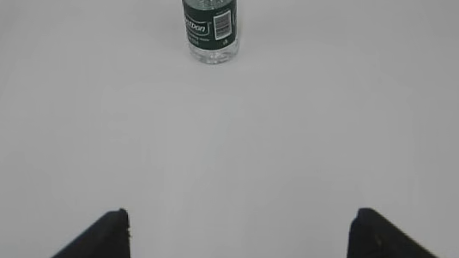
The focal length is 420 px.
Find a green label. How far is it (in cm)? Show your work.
Position in the image: (212, 31)
Edge pixels: (186, 25), (236, 23)
Size in pixels = √((236 − 186)² + (25 − 23)²) = 50 px
True size ≈ 5.4 cm
Depth = focal length × true size / size in pixels = 420 × 5.4 / 50 = 45.4 cm
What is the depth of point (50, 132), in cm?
42.6
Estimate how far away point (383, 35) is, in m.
0.504
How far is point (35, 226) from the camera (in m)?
0.365
